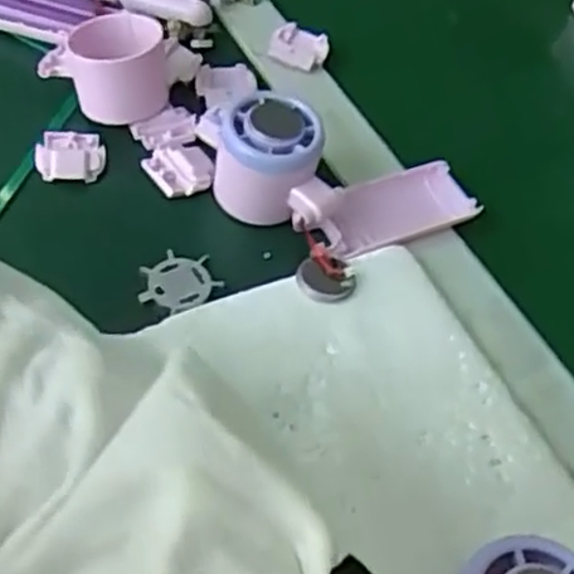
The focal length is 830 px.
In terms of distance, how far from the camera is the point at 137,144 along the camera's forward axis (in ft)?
1.59

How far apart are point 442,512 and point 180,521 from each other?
180 millimetres

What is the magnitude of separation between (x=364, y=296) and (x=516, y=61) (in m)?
0.76

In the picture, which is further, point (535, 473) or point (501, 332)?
point (501, 332)

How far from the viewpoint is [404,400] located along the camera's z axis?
40.3 cm

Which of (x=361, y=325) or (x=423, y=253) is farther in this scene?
(x=423, y=253)

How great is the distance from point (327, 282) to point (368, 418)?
0.08 metres

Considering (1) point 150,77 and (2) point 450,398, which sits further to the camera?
(1) point 150,77

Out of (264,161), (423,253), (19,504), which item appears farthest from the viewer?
(423,253)

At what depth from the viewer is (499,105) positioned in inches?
44.29

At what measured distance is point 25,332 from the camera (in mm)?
251

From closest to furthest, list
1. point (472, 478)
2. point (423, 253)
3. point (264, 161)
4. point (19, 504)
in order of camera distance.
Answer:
point (19, 504) < point (472, 478) < point (264, 161) < point (423, 253)

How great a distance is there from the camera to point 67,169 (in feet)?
1.50

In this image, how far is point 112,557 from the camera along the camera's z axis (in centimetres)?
22.3

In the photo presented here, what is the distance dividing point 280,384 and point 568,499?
0.14m

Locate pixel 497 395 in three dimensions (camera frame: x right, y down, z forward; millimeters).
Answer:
(103, 53, 417)

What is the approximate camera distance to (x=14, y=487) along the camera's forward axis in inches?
9.21

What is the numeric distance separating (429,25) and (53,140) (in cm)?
70.7

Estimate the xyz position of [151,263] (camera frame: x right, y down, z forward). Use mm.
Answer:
(-72, -12, 433)

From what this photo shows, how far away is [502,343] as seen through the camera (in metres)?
0.46

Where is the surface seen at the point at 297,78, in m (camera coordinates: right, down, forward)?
(0.007, -0.139, 0.552)

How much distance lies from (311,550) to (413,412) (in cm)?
16.8

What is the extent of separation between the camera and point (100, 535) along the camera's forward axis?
0.736 ft
